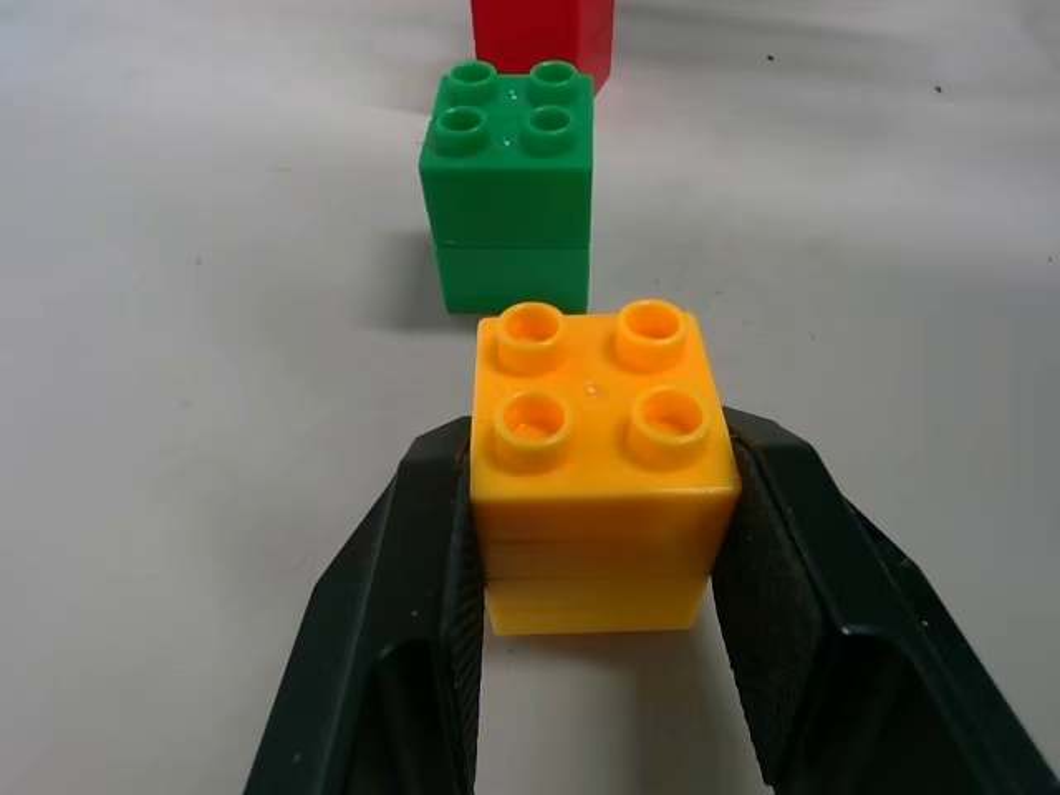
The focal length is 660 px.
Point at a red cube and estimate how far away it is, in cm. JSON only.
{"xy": [544, 35], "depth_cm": 16.1}
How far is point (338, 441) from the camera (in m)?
0.122
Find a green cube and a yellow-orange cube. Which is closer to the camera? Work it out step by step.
Green cube: pixel (505, 192), depth ≈ 11.7 cm
Yellow-orange cube: pixel (602, 466), depth ≈ 7.6 cm
Compare the depths: 7.6 < 11.7
Closer: yellow-orange cube
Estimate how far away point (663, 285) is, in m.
0.145
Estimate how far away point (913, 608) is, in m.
0.061
